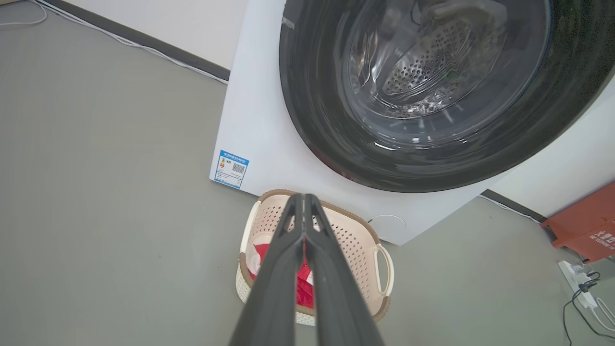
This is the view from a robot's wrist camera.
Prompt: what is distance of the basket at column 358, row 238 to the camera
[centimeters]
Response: 55.2 cm

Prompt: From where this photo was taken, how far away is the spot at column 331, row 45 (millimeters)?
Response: 360 mm

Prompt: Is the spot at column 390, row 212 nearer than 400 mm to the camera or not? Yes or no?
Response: no

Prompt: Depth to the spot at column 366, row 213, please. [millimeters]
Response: 626 mm

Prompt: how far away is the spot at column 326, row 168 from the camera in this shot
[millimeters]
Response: 525 mm

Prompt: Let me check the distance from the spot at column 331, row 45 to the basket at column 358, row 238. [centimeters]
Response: 41.5 cm

